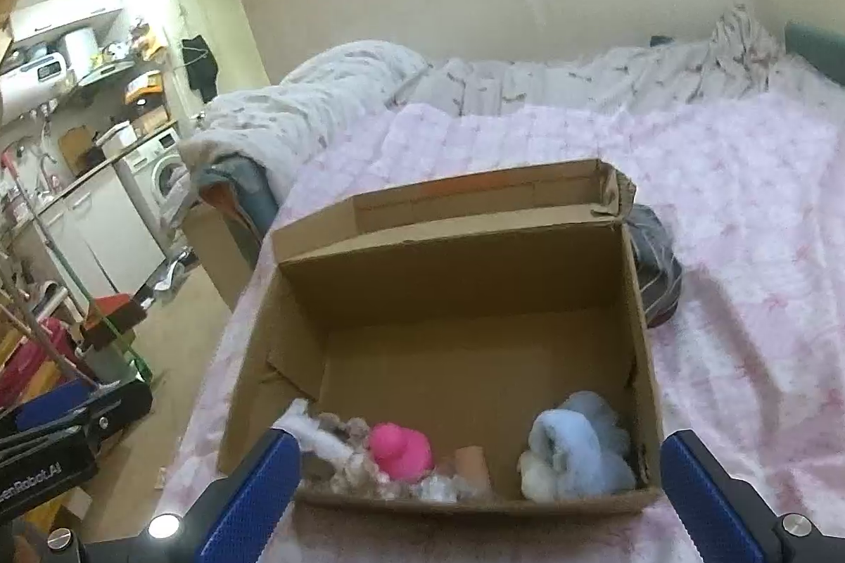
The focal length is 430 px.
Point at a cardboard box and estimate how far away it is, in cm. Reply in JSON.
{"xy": [445, 307], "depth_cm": 38.4}
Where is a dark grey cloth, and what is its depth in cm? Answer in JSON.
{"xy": [653, 247], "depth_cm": 36.3}
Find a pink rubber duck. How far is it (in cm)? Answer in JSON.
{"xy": [402, 454], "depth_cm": 30.7}
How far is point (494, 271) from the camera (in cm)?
33.8
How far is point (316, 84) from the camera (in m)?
0.89
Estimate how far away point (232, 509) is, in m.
0.07
